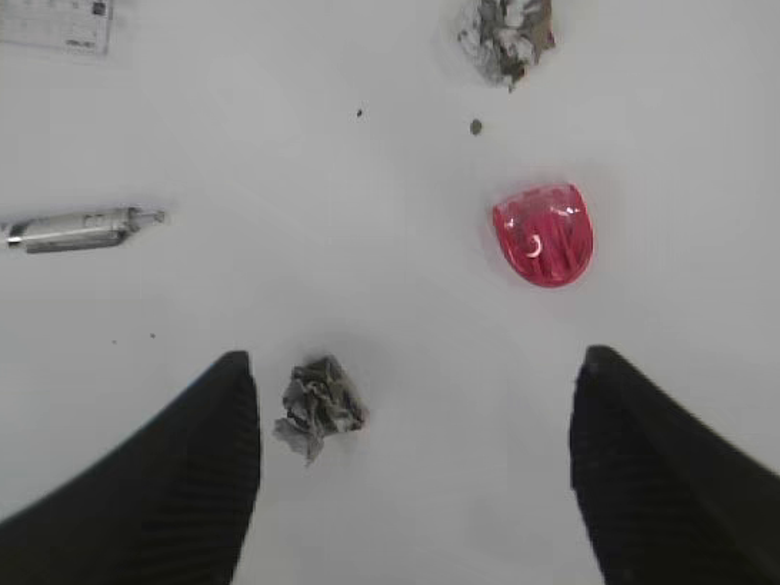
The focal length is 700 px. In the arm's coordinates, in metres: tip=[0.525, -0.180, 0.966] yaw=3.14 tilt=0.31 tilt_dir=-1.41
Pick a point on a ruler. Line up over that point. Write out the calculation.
Ruler: pixel (33, 12)
Going straight down, the gripper lands at: (426, 229)
Offset right in the image ~ -0.166 m
Offset up in the image ~ 0.092 m
Image right, in the arm's axes = (cos(yaw), sin(yaw)) = (cos(3.14), sin(3.14)) = (-1.000, 0.002)
Image up, in the arm's axes = (-sin(yaw), cos(yaw)) = (-0.002, -1.000)
Move = offset right * image right + offset up * image up = -0.166 * (-1.000, 0.002) + 0.092 * (-0.002, -1.000) = (0.166, -0.092) m
Target = tip + move = (0.525, -0.180) + (0.166, -0.092) = (0.691, -0.272) m
Distance to move = sqrt(0.166**2 + (-0.092)**2) = 0.190 m
Lined up before moving (within 0.02 m)? 0.190 >= 0.02, so no
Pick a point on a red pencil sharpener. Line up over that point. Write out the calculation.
Red pencil sharpener: pixel (545, 228)
Going straight down, the gripper lands at: (426, 229)
Offset right in the image ~ 0.048 m
Offset up in the image ~ 0.003 m
Image right, in the arm's axes = (cos(yaw), sin(yaw)) = (cos(3.14), sin(3.14)) = (-1.000, 0.002)
Image up, in the arm's axes = (-sin(yaw), cos(yaw)) = (-0.002, -1.000)
Move = offset right * image right + offset up * image up = 0.048 * (-1.000, 0.002) + 0.003 * (-0.002, -1.000) = (-0.048, -0.003) m
Target = tip + move = (0.525, -0.180) + (-0.048, -0.003) = (0.477, -0.183) m
Distance to move = sqrt((-0.048)**2 + (-0.003)**2) = 0.048 m
Lined up before moving (within 0.02 m)? 0.048 >= 0.02, so no
